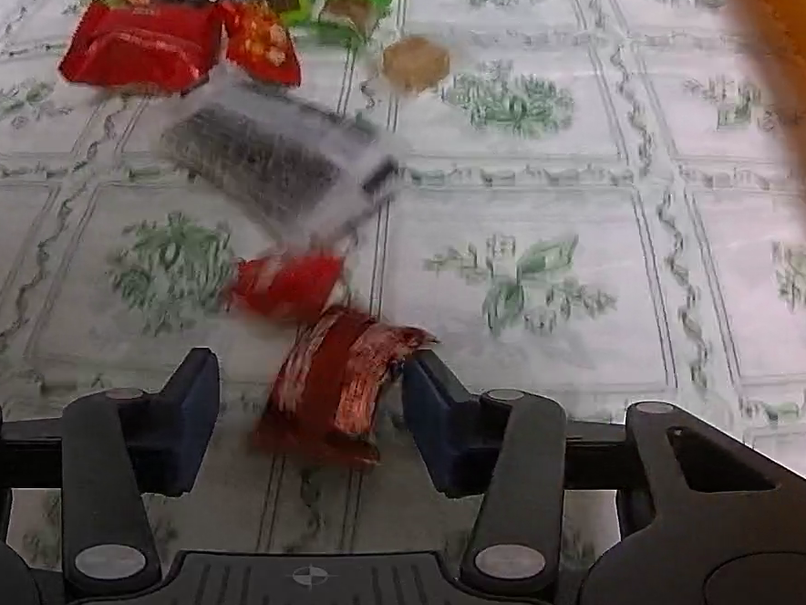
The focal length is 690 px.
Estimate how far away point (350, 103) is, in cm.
25.3
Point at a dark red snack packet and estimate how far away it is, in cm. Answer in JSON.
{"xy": [318, 416], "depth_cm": 15.5}
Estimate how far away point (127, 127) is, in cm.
26.2
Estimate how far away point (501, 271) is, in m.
0.191
